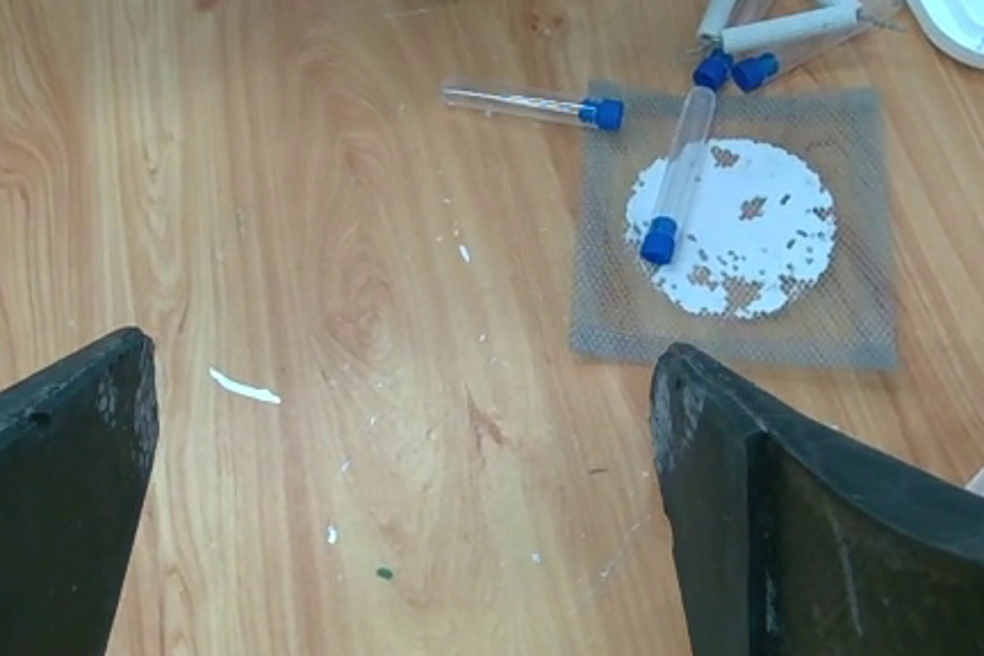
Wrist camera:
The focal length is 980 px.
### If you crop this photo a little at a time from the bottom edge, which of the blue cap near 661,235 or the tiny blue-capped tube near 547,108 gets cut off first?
The blue cap.

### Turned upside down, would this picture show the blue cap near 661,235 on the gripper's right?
No.

